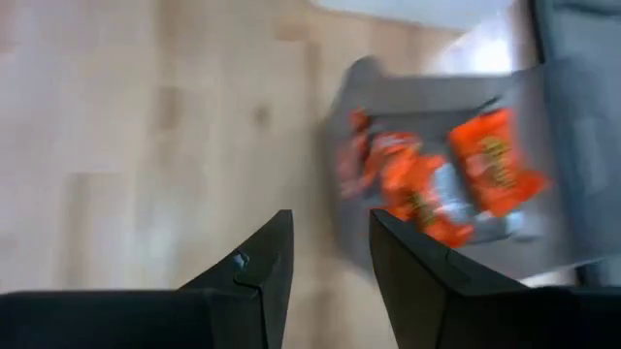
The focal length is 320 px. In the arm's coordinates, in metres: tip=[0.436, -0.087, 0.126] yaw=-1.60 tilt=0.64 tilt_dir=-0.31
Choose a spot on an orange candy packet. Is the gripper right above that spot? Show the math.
Orange candy packet: pixel (506, 184)
Where the gripper would land: (286, 239)
Gap right in the picture: about 0.179 m
Gap up in the picture: about 0.046 m
Picture right, in the arm's axes = (cos(yaw), sin(yaw)) = (cos(-1.60), sin(-1.60)) = (-0.029, -1.000)
Picture up, in the arm's axes = (-sin(yaw), cos(yaw)) = (1.000, -0.029)
Move = gap right * picture right + gap up * picture up = 0.179 * (-0.029, -1.000) + 0.046 * (1.000, -0.029) = (0.041, -0.180) m
Goal = tip + move = (0.436, -0.087) + (0.041, -0.180) = (0.477, -0.267) m
Distance to move = sqrt(0.041^2 + (-0.180)^2) = 0.185 m
Lined up (within 0.02 m)? 0.185 >= 0.02, so no
